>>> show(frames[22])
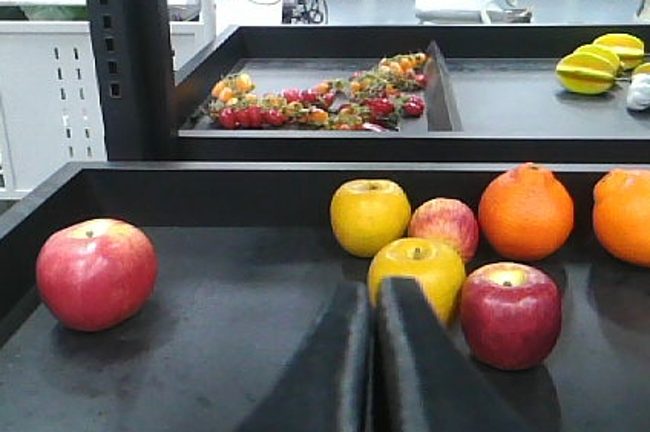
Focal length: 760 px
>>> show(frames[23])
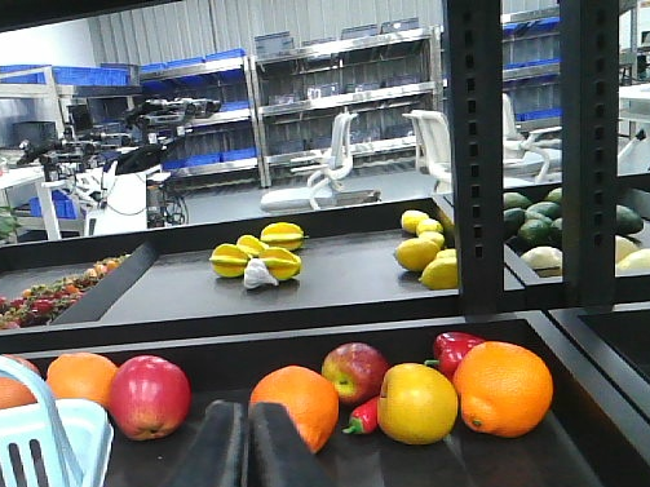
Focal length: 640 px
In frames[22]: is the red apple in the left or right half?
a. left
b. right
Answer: b. right
